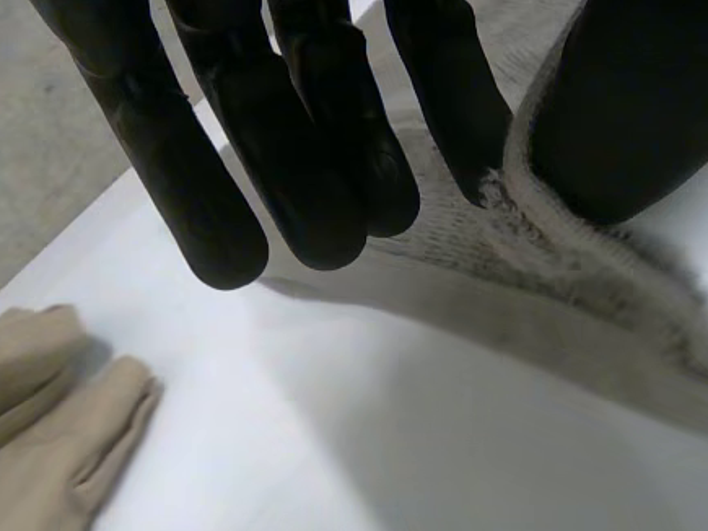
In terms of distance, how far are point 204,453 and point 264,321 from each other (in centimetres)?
5.9

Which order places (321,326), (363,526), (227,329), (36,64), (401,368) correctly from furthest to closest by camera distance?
(36,64) > (227,329) > (321,326) > (401,368) > (363,526)

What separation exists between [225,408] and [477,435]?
0.106 meters

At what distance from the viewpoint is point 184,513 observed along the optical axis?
0.206 meters

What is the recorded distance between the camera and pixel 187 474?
0.719 feet

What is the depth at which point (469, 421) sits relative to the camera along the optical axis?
168 millimetres

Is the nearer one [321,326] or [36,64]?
[321,326]

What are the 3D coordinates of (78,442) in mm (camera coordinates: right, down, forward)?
(-101, 65, 240)

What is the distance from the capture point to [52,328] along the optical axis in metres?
0.303

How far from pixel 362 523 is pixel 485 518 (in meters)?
0.034

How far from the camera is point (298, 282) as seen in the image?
267 mm

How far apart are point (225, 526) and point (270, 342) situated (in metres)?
0.074

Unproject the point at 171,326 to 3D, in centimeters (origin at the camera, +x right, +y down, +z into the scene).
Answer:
(-8.7, 3.0, 31.4)

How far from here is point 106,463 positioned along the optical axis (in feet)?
0.785

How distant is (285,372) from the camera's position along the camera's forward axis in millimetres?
227

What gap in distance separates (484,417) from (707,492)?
56 mm

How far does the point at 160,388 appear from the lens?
10.87 inches

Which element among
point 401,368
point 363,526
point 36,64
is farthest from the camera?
point 36,64

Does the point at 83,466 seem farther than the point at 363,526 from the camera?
Yes

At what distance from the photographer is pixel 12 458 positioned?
287 millimetres

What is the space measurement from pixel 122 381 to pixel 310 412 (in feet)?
0.310

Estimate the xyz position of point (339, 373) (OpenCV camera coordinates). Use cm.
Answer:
(-0.5, 3.6, 21.0)

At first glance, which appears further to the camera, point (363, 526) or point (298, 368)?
point (298, 368)
